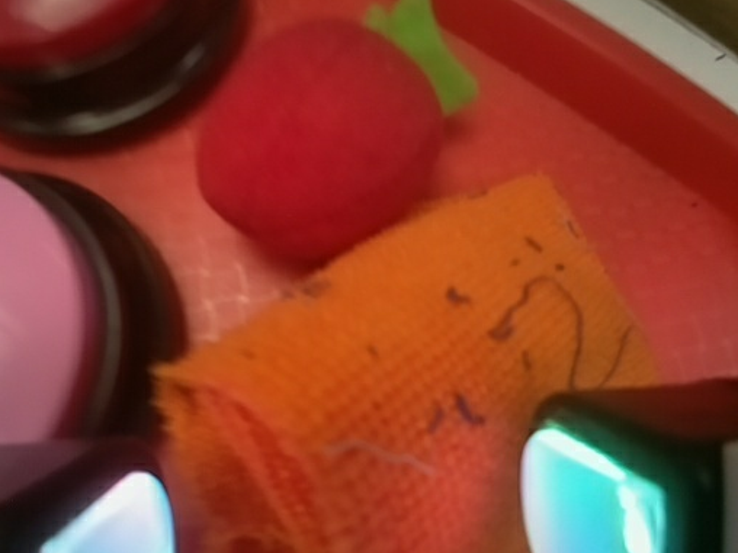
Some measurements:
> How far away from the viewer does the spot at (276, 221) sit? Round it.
9 cm or so.
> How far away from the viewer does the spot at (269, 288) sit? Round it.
12 cm or so.
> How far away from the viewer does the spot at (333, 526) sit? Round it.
5 cm or so.
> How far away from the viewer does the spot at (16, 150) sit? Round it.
12 cm or so.
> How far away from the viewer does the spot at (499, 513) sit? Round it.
6 cm or so.
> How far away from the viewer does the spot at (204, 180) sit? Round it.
9 cm or so.
